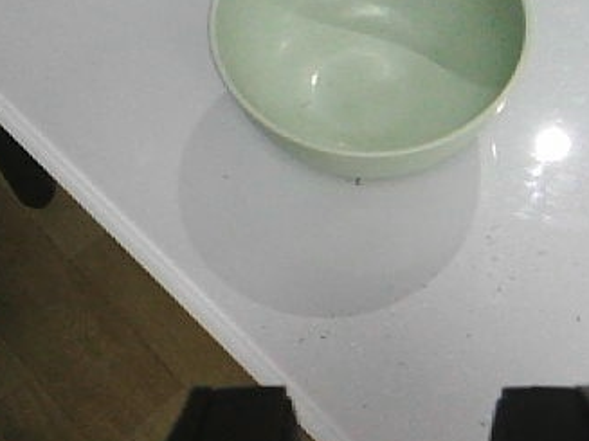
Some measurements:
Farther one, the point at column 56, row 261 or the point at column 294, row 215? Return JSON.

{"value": "point at column 56, row 261"}

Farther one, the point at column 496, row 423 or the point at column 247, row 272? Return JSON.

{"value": "point at column 247, row 272"}

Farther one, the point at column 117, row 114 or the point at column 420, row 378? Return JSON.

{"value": "point at column 117, row 114"}

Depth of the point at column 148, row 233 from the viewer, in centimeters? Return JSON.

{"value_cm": 39.5}

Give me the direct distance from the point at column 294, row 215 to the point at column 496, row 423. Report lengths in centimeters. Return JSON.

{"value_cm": 28.8}

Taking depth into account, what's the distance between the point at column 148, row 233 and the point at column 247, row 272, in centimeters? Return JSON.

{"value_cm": 4.8}

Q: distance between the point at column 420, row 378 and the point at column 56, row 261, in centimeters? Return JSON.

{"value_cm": 97.5}

